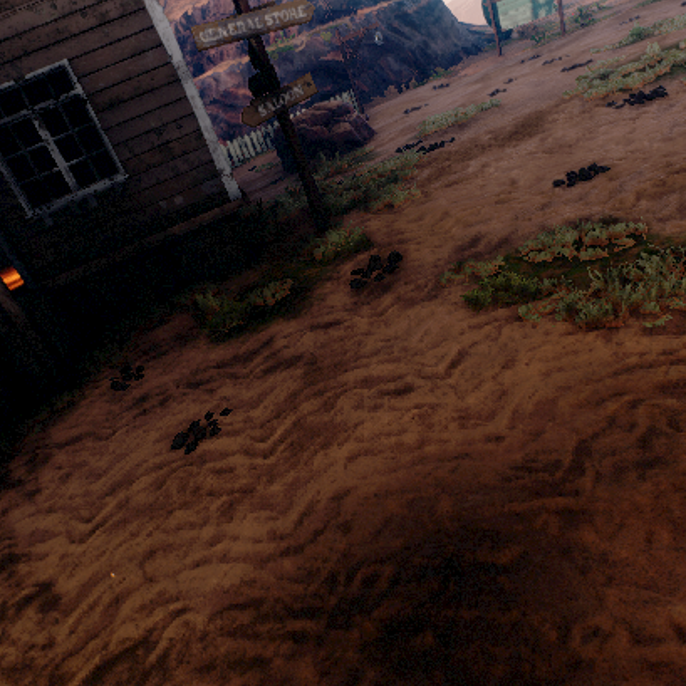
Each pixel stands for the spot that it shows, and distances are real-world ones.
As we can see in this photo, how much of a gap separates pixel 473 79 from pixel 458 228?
51.6 ft

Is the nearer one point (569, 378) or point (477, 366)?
point (569, 378)

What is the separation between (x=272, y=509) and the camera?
10.8ft

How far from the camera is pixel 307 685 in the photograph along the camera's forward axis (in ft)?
7.28

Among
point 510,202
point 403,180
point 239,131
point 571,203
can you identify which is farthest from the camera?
point 239,131

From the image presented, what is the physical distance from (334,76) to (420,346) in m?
22.7

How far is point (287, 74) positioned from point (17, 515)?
76.8ft

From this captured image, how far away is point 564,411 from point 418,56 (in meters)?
26.2

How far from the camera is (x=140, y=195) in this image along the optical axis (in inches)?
295

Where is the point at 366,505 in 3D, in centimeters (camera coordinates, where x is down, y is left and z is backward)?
(93, -13, -304)

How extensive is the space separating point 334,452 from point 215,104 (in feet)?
77.4

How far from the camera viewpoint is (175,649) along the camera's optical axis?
8.50 ft

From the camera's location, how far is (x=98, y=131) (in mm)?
7124

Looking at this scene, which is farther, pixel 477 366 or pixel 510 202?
pixel 510 202

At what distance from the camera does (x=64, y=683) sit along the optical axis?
2.61 meters

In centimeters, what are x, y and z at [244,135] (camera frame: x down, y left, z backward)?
(-886, 427, -2314)

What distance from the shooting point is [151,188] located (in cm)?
751

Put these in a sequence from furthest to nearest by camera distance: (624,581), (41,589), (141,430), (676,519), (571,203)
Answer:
(571,203), (141,430), (41,589), (676,519), (624,581)

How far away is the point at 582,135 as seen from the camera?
857 centimetres

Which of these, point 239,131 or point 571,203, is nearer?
point 571,203

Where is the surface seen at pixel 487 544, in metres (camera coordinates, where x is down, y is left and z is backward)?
(0.97, -0.69, -2.57)

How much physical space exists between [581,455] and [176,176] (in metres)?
6.57

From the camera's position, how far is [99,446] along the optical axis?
4786 millimetres
